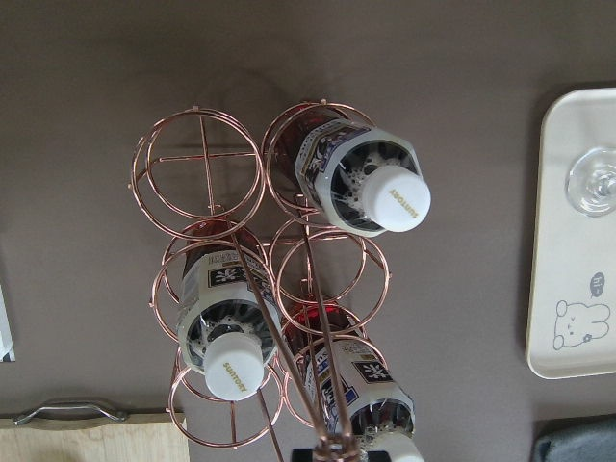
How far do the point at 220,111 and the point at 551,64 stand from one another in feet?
1.012

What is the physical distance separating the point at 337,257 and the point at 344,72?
17.6 centimetres

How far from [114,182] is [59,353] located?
192 millimetres

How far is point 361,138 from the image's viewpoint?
0.261 m

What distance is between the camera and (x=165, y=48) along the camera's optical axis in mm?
390

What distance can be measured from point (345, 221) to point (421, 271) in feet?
0.731

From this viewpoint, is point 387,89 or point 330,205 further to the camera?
point 387,89

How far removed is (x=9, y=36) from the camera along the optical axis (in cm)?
37.9

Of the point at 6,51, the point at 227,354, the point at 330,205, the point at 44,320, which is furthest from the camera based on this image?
the point at 44,320

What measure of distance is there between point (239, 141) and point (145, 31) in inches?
4.76

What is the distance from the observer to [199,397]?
1.583 feet

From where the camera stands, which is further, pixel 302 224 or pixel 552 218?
pixel 552 218

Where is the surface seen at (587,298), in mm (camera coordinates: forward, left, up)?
(481, -301, -70)

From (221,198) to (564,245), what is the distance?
35.2cm

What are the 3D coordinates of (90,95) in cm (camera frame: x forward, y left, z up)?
(39.6, 19.3, 12.2)

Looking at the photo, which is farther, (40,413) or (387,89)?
(40,413)

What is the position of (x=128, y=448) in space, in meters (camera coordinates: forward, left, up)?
(0.476, 0.192, -0.229)

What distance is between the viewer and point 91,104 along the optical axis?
398 mm

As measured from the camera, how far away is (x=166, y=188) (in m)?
0.422

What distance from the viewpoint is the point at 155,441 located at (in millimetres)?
477

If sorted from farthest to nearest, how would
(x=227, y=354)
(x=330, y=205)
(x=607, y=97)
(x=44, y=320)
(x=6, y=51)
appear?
(x=44, y=320), (x=607, y=97), (x=6, y=51), (x=330, y=205), (x=227, y=354)

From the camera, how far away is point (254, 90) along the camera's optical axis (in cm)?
40.4

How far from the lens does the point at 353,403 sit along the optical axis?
31.1 cm
